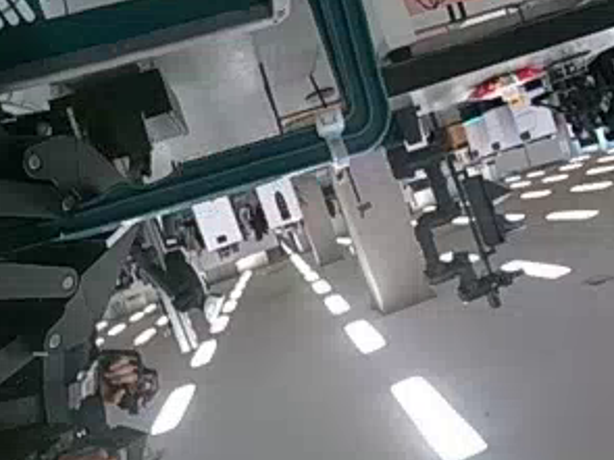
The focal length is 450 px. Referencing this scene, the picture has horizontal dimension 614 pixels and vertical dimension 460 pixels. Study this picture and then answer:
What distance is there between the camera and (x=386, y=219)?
5.304 meters

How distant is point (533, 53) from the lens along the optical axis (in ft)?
4.746

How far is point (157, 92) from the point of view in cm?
237.1

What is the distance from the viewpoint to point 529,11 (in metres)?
1.527

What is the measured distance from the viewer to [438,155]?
5.561ft

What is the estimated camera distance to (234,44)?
2.701m

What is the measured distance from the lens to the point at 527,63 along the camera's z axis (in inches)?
62.57

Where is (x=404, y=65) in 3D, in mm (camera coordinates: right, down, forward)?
(307, -515, 1398)

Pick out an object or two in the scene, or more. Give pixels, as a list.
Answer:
- handle bar [238, 169]

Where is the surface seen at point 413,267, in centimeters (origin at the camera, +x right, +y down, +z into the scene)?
(129.1, 45.5, 542.7)

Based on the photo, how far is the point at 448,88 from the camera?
1556 mm
